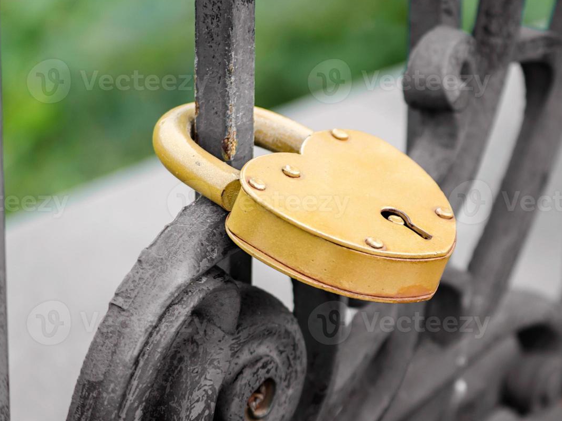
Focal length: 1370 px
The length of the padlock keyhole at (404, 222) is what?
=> Probably 18 mm.
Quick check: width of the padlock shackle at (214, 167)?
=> I'd put it at 50 mm.
